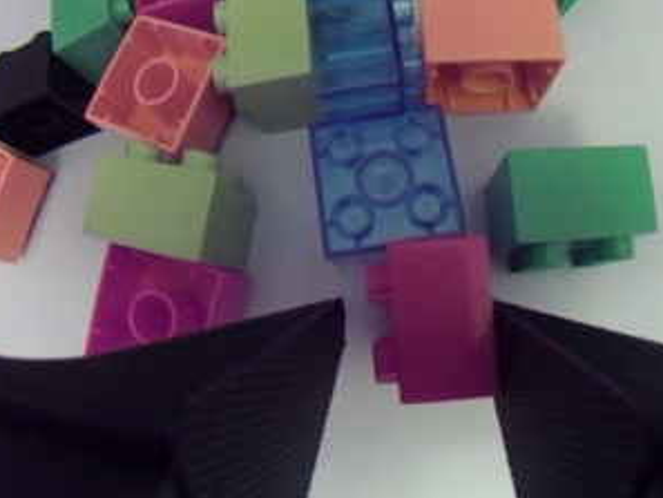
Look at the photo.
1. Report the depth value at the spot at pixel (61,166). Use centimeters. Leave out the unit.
14.5
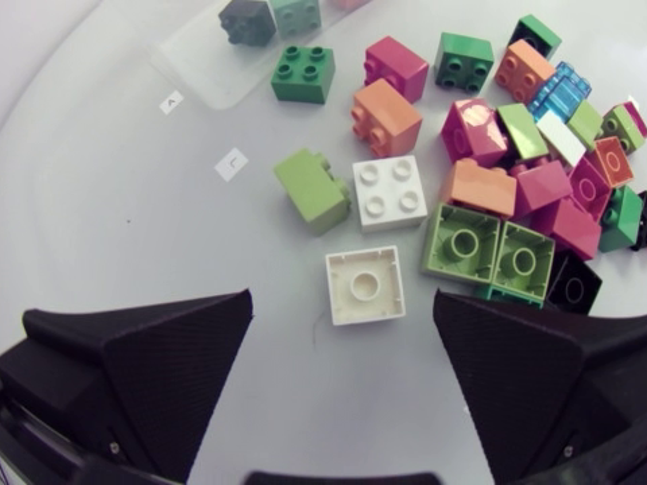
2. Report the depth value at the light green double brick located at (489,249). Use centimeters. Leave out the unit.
12.7
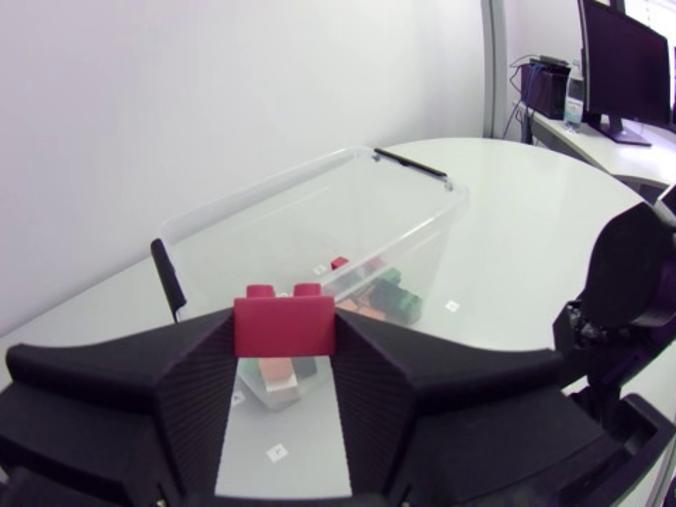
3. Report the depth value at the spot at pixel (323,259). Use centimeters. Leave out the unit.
45.3
